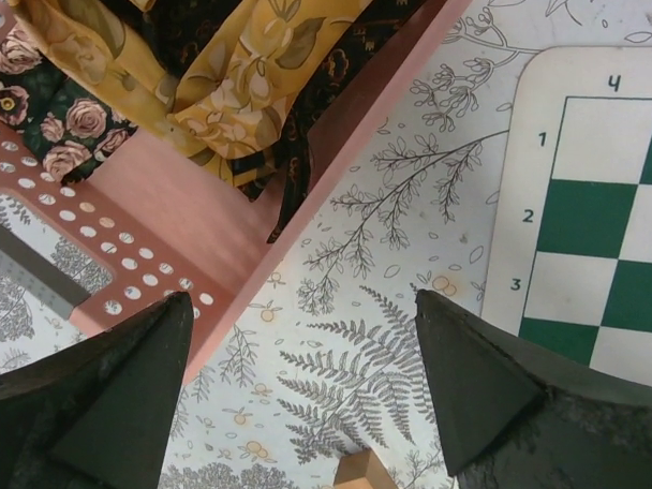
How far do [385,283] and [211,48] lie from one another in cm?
15.0

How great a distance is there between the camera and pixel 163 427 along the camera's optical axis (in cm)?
11.9

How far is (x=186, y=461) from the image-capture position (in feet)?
1.142

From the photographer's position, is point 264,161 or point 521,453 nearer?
point 521,453

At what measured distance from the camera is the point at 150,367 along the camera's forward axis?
110 millimetres

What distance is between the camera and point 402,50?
8.34 inches

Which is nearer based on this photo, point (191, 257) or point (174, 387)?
point (174, 387)

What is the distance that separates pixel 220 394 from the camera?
31.8 centimetres

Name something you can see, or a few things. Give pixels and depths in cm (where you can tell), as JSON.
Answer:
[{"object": "dark rose-print tie", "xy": [61, 116]}, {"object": "golden-tan tie", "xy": [245, 79]}, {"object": "basket", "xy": [169, 212], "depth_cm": 27.6}]

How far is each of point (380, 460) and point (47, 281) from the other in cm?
22.8

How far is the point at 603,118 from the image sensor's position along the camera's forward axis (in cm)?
21.3

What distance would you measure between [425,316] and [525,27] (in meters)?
0.148

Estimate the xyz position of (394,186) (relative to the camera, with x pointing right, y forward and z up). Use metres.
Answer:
(0.035, 0.244, 0.030)

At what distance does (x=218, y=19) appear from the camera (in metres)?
0.197

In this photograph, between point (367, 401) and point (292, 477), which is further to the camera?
point (292, 477)

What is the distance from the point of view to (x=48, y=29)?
0.178 m

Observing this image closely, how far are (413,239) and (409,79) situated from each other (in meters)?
0.118

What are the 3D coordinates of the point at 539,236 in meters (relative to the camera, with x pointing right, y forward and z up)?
(0.106, 0.235, 0.004)
